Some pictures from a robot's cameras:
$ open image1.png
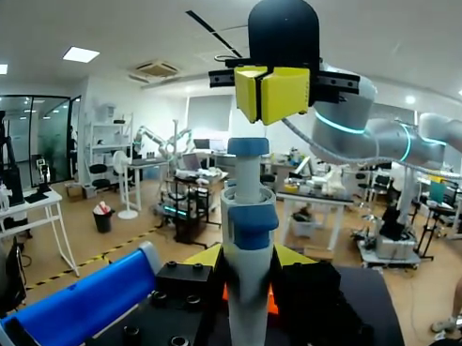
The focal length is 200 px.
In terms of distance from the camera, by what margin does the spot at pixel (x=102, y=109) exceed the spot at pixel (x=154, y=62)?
Close to 1.7 feet.

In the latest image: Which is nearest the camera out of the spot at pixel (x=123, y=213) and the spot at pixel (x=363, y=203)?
Closer: the spot at pixel (x=123, y=213)

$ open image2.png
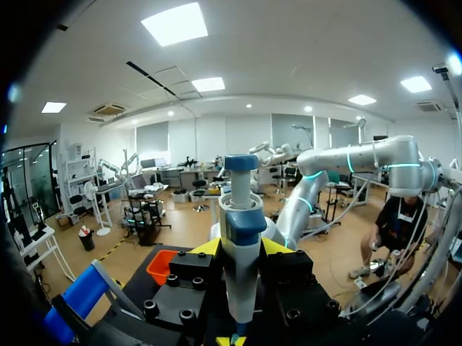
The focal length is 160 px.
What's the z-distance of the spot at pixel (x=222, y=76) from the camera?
Roughly 7.9 feet from the viewpoint.

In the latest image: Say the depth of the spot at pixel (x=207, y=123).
About 16.9 feet.

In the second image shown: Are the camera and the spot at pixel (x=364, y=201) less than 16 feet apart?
yep

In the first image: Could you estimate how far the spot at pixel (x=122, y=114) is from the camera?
It's roughly 14.5 feet from the lens.

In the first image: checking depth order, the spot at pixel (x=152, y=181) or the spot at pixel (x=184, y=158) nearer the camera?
The spot at pixel (x=184, y=158), by the look of it.

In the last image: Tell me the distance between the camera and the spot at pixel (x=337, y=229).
It's 6.4 feet away.

